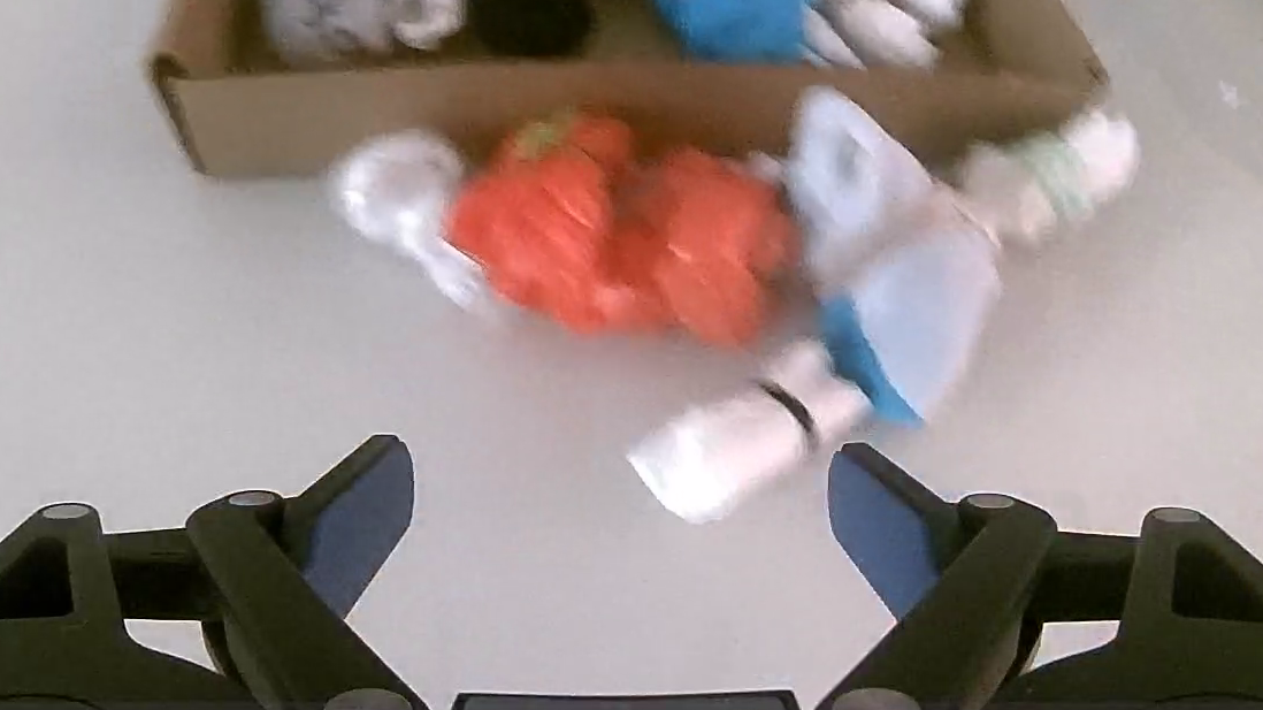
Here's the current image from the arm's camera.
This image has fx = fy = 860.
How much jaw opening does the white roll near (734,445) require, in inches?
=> 1.0 in
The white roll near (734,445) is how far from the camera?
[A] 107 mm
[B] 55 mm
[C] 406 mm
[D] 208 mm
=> D
